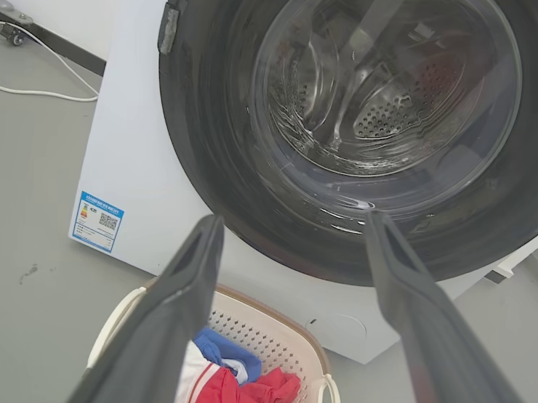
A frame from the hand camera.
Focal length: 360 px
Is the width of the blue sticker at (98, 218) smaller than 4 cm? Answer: nope
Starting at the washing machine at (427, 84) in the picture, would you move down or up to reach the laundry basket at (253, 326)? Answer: down
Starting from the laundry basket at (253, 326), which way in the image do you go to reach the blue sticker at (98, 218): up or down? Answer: up
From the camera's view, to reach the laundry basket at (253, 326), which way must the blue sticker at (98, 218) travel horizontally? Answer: right
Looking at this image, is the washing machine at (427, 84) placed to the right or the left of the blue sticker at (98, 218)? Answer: right
